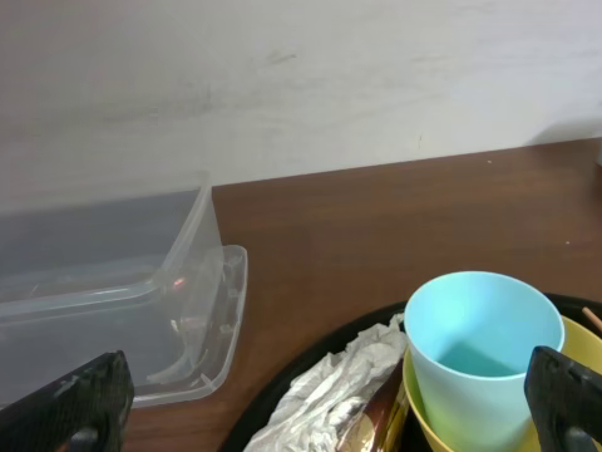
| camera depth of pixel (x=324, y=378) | 27.0 cm |
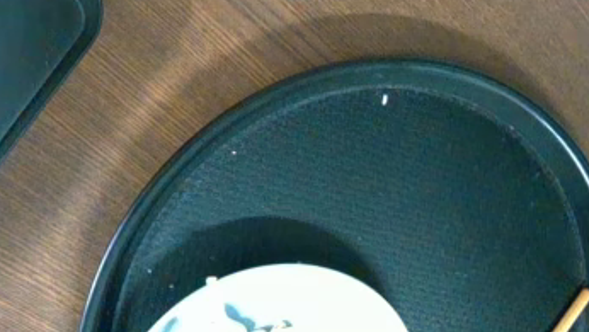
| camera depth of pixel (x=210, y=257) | 31.6 cm |
